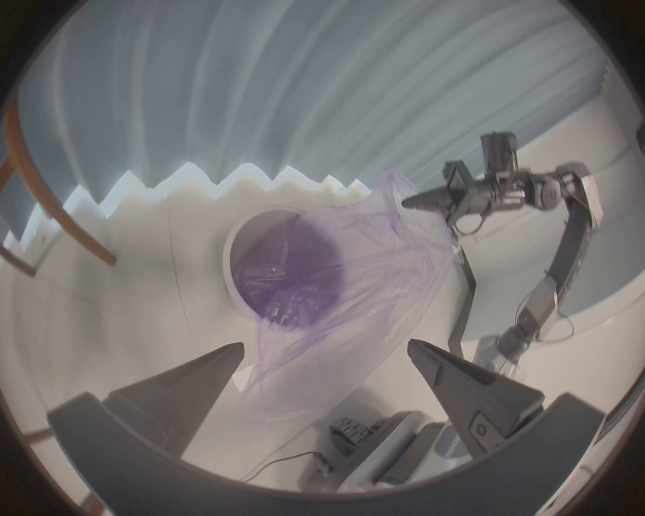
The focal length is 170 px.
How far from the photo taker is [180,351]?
30.0cm

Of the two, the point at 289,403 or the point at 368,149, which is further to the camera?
the point at 368,149

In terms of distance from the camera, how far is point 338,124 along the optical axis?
480mm

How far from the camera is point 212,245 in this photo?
17.38 inches

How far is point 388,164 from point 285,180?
0.521m

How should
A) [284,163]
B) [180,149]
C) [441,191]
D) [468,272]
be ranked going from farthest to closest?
[468,272], [284,163], [180,149], [441,191]

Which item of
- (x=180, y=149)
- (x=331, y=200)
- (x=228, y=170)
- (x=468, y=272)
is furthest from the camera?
(x=468, y=272)

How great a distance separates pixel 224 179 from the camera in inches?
21.02

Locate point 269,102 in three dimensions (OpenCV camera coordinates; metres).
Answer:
(-0.142, -0.417, 0.354)

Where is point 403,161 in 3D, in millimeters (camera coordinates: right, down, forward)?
(407, -491, 755)

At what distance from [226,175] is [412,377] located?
1.127 metres

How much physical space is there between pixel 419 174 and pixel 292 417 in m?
1.332

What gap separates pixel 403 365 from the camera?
65.9cm

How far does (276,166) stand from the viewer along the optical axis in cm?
52.8

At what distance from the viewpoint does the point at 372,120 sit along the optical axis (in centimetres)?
45.4

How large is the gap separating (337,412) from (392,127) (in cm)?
101.0

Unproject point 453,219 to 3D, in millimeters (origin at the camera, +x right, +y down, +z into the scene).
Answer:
(206, -61, 230)

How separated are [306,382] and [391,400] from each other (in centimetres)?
41.8

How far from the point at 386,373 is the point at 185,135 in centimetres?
102.6

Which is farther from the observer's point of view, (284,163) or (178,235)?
(284,163)

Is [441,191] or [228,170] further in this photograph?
[228,170]

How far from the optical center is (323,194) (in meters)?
0.808

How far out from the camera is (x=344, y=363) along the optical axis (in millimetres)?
516
